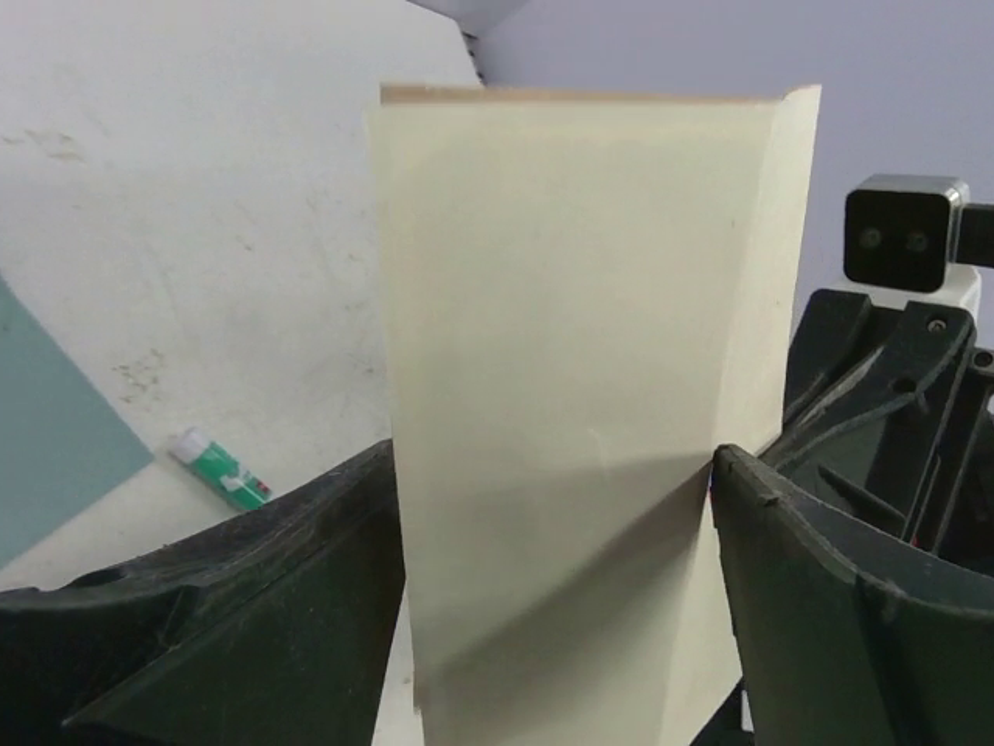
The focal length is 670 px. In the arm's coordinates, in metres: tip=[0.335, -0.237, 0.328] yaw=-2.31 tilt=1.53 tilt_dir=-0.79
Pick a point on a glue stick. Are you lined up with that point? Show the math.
Glue stick: pixel (196, 449)
Spot straight below the gripper: (560, 457)
Gap right in the image ~ 0.039 m, ignoring height (the point only appears left of the landing spot because of the viewpoint)
Gap up in the image ~ 0.114 m
Image right, in the arm's axes = (cos(yaw), sin(yaw)) = (cos(-2.31), sin(-2.31)) = (-0.674, -0.739)
Image up, in the arm's axes = (-sin(yaw), cos(yaw)) = (0.739, -0.674)
Move = gap right * image right + gap up * image up = 0.039 * (-0.674, -0.739) + 0.114 * (0.739, -0.674) = (0.058, -0.106) m
Target = tip + move = (0.335, -0.237) + (0.058, -0.106) = (0.393, -0.343) m
Length of the move = sqrt(0.058**2 + (-0.106)**2) = 0.121 m
Lined up (within 0.02 m)? 0.121 >= 0.02, so no
